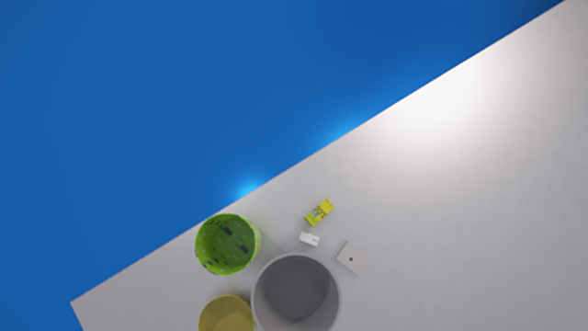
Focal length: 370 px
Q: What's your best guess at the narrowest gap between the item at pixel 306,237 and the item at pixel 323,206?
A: 1.5 cm
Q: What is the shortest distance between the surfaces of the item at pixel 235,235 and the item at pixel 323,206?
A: 9.8 cm
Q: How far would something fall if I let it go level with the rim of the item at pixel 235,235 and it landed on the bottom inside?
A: 13.2 cm
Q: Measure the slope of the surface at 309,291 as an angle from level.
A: 0°
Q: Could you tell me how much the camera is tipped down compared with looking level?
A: 80°
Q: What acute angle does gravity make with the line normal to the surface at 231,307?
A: 0°
